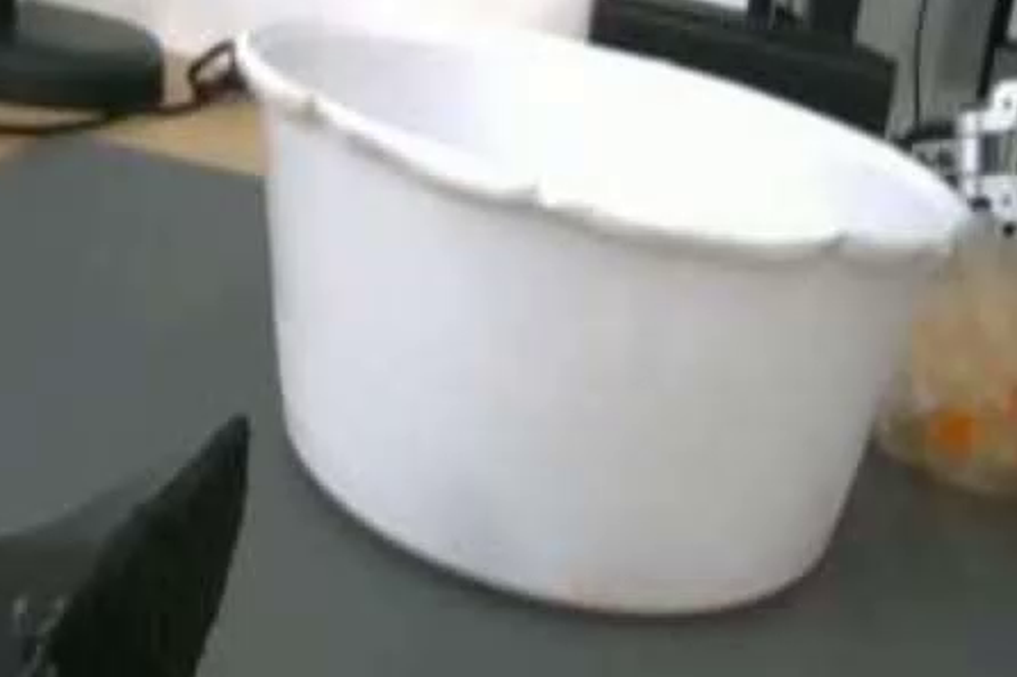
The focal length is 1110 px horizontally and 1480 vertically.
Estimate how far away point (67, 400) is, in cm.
36.7
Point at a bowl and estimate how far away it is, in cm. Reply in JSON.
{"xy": [584, 352], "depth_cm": 28.7}
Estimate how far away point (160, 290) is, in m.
0.46
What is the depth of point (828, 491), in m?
0.35
